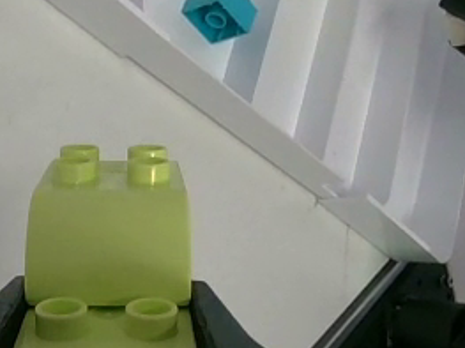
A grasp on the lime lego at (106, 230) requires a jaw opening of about 3.1 centimetres.
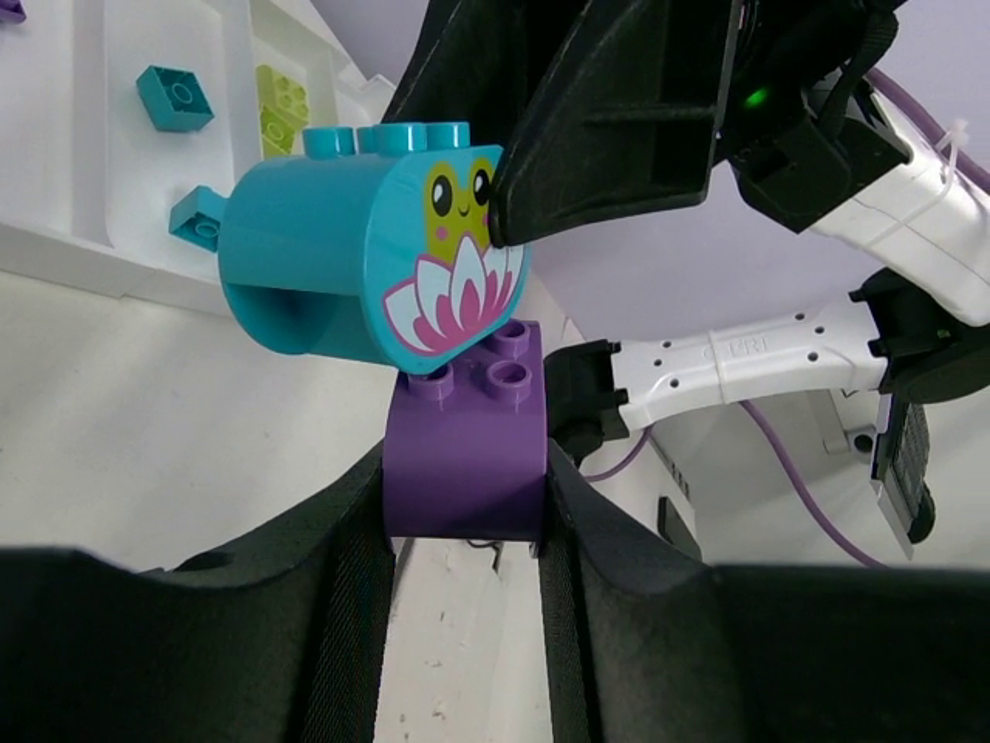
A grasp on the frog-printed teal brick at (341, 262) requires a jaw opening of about 5.1 centimetres.
